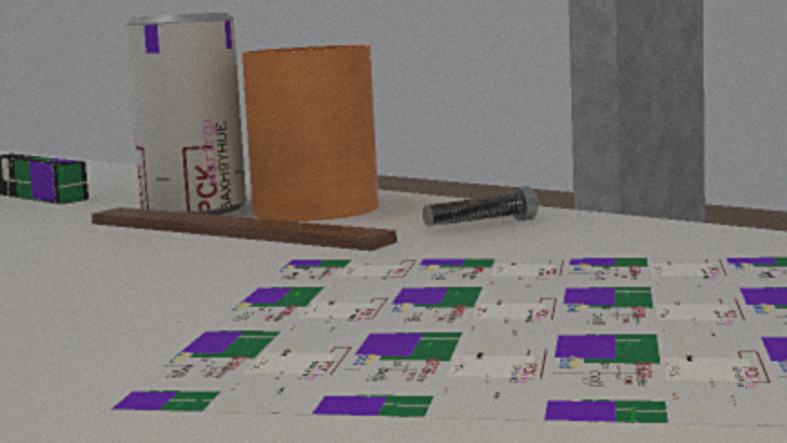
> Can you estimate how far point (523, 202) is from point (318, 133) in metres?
0.124
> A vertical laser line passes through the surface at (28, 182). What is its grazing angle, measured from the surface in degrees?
0
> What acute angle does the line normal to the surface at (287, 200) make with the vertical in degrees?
90
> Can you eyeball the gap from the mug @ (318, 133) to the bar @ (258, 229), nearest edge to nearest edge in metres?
0.026
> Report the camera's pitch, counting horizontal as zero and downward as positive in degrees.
11
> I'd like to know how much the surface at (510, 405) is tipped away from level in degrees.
0
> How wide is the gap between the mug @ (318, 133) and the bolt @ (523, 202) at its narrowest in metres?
0.067
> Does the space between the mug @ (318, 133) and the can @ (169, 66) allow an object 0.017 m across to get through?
no
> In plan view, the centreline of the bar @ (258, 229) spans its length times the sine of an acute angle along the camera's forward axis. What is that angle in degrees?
34
